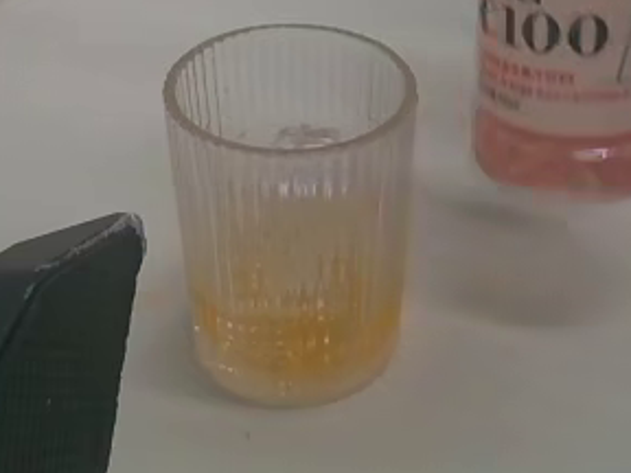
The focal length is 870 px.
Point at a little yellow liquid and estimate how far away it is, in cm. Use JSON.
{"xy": [290, 331], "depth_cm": 24.5}
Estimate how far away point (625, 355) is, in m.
0.27
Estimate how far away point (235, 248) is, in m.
0.23
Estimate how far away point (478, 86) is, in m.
0.28
